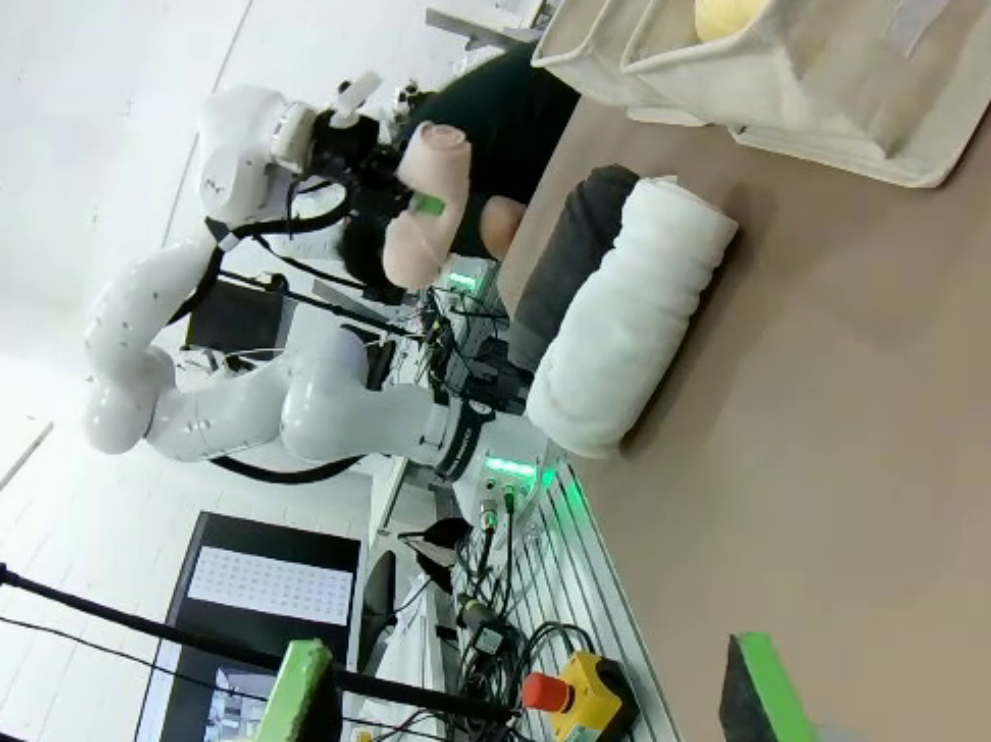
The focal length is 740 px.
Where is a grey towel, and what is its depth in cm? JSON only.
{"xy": [563, 239], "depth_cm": 68.0}
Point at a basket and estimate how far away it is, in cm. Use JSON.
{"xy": [849, 107], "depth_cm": 30.4}
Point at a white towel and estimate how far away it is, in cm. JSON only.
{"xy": [624, 308], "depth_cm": 50.8}
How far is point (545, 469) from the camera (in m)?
1.110
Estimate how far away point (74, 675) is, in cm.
262.0
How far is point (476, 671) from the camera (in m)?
1.080
